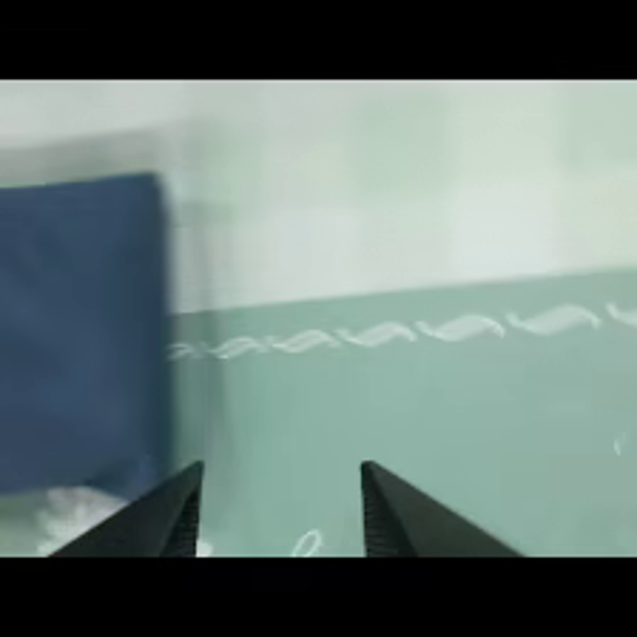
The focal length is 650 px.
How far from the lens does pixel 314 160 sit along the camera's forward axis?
27.9 cm

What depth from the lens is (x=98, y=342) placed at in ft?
1.03

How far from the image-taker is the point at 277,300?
0.983 feet

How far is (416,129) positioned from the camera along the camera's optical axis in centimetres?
26.0

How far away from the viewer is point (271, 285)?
0.981ft

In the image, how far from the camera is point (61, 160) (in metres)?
0.33

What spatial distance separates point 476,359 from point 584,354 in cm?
4.0

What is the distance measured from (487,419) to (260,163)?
0.483 ft

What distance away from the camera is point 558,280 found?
0.25 metres

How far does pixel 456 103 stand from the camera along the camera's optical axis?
0.829ft

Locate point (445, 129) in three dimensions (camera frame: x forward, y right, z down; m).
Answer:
(0.256, 0.066, -0.088)

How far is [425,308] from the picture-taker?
273 millimetres

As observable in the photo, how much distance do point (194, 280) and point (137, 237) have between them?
0.03m

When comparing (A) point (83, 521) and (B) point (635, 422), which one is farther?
(A) point (83, 521)

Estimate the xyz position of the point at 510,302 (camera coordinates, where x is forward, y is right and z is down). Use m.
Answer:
(0.259, 0.093, -0.020)

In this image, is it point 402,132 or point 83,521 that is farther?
point 83,521

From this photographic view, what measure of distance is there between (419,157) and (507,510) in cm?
15.0

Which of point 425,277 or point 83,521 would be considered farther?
point 83,521

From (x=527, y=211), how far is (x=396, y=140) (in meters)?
0.06

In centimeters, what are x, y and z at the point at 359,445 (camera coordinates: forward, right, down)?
(29.7, 3.8, 4.2)

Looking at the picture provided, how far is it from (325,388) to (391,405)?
31 mm
